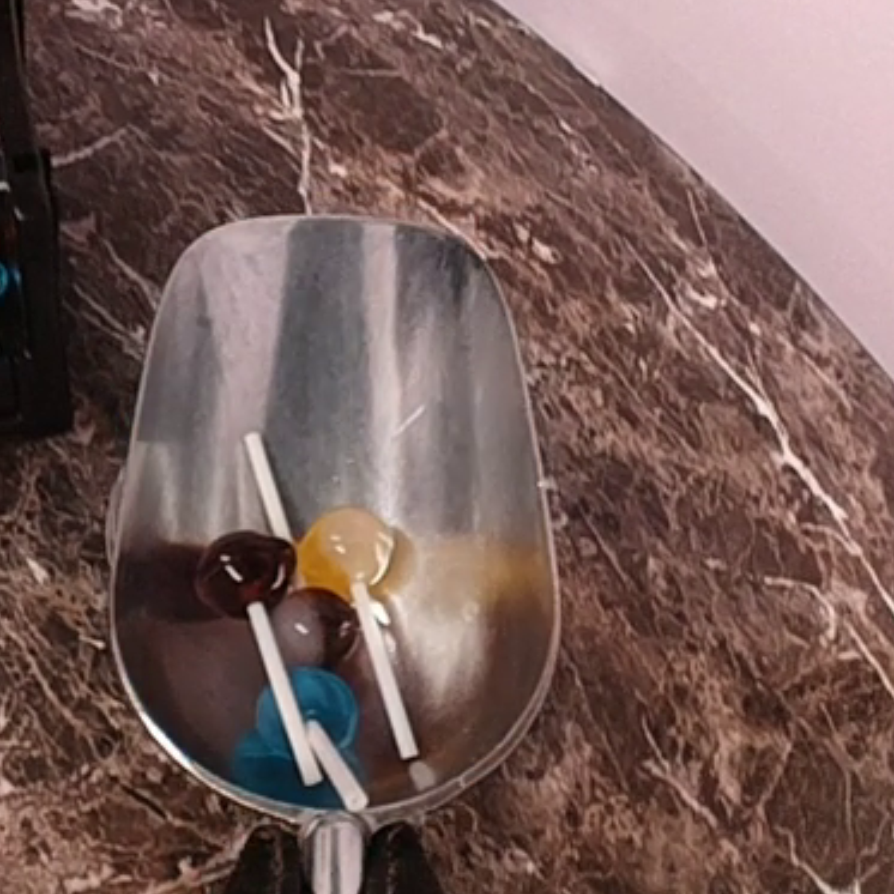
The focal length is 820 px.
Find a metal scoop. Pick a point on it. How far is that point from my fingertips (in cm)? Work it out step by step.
Where the fingertips would meet: at (330, 859), depth: about 9.4 cm
Metal scoop: at (346, 339), depth: about 13.6 cm
Ahead = object depth - fingertip depth = 13.6 - 9.4 = 4.2 cm
Right of the fingertips: about 0.3 cm
Down from the fingertips: about -6.9 cm
Straight-line distance = sqrt(ahead^2 + right^2 + down^2) = sqrt(4.2^2 + 0.3^2 + (-6.9)^2) = 8.1 cm
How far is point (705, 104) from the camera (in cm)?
46.7
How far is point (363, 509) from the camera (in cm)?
12.0
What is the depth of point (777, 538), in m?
0.364
